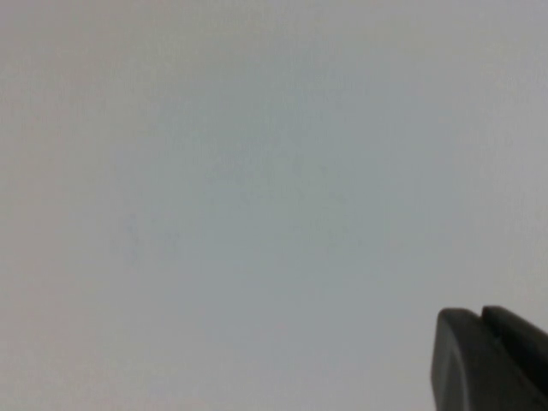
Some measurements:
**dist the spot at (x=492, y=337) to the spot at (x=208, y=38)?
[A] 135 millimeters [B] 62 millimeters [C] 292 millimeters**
C

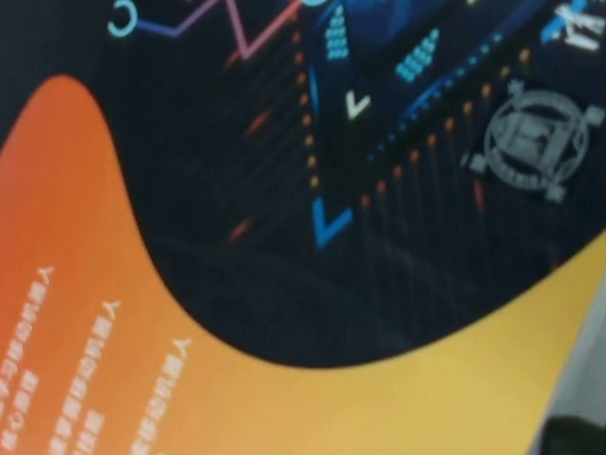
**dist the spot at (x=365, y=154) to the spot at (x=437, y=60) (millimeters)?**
16 millimeters

